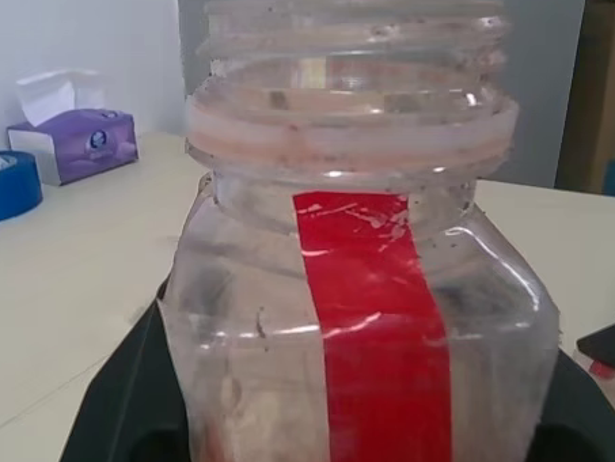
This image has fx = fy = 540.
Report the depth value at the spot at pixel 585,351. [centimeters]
Close to 24.6 cm.

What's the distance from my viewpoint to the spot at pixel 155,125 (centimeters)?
Close to 80.5 cm.

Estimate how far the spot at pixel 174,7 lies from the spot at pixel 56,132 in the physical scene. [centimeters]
My estimate is 33.7 cm.

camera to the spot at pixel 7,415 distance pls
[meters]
Its depth is about 0.259 m.

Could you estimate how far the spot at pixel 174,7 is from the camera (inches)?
Roughly 31.6 in from the viewpoint.

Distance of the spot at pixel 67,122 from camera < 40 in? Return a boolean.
true

